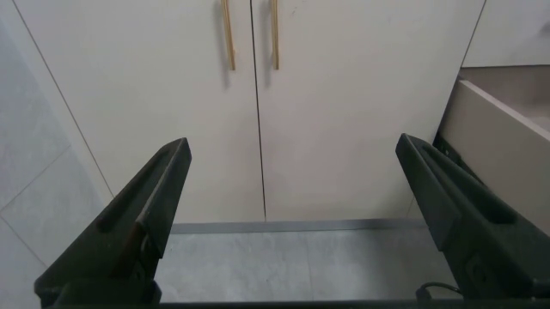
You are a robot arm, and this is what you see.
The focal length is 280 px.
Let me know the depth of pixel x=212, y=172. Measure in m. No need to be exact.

0.69

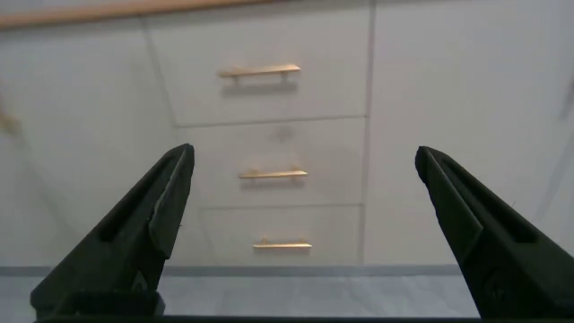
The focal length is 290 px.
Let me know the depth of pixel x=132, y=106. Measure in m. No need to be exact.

0.60

